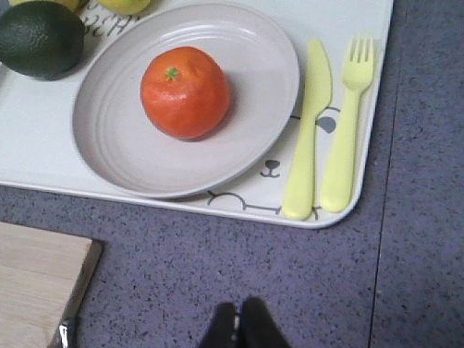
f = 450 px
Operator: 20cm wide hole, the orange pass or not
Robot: yes
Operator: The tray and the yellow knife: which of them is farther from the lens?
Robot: tray
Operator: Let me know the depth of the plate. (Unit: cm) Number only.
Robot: 38.7
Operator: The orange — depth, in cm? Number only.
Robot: 34.3
